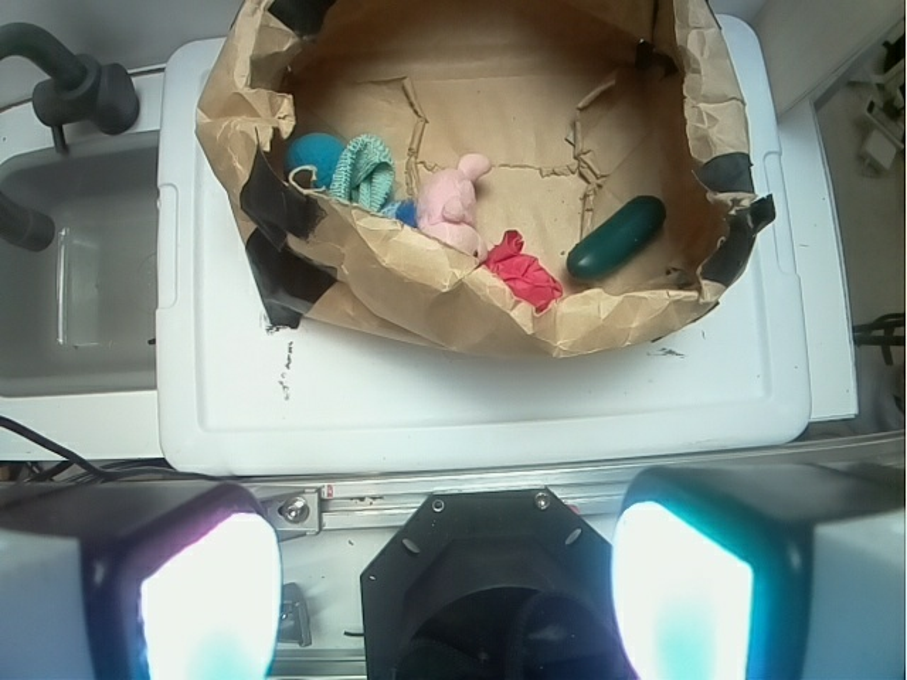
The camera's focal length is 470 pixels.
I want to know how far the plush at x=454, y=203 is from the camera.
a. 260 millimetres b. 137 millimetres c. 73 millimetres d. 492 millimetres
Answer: a
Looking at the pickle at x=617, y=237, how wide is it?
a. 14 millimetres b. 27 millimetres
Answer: b
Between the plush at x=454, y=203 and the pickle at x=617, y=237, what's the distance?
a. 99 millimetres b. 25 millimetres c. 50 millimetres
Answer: a
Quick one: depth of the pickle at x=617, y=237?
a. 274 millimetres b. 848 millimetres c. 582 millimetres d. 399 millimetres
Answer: a
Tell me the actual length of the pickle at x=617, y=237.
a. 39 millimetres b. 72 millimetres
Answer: b
